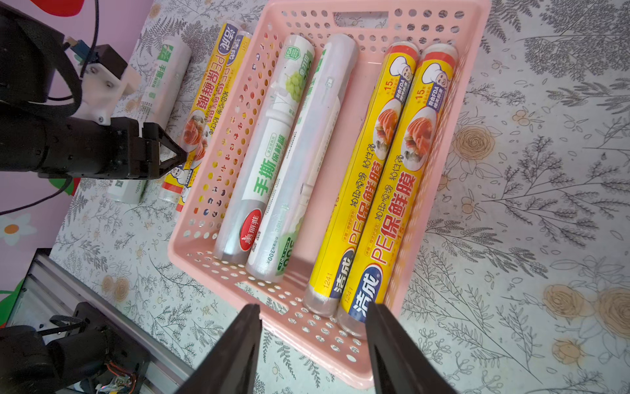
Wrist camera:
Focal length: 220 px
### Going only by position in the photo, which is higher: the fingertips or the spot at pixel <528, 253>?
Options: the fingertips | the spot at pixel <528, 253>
the spot at pixel <528, 253>

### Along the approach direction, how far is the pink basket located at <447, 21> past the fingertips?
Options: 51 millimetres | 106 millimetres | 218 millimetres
218 millimetres

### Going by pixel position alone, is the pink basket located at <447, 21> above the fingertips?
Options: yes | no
yes

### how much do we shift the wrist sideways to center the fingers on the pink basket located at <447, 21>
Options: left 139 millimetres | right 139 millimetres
right 139 millimetres

